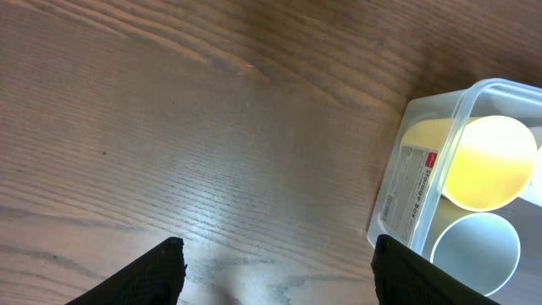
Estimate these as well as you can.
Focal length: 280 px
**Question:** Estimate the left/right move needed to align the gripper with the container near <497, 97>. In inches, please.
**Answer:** It comes to 6.6 in right.

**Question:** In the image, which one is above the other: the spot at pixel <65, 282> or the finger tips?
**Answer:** The finger tips appear above the spot at pixel <65, 282> in the image.

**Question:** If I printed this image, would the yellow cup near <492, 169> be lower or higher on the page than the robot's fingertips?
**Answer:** The yellow cup near <492, 169> is higher in the image.

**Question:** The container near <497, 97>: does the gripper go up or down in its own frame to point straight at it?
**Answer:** For pointing at the container near <497, 97>, the required vertical shift in the gripper's frame is up.

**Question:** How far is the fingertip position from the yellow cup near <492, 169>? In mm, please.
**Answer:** roughly 227 mm

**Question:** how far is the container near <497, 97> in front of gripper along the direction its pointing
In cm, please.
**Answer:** About 13.0 cm.

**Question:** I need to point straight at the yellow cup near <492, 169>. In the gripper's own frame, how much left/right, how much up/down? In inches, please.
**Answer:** It's 7.2 in right and 1.6 in down in the gripper's frame.

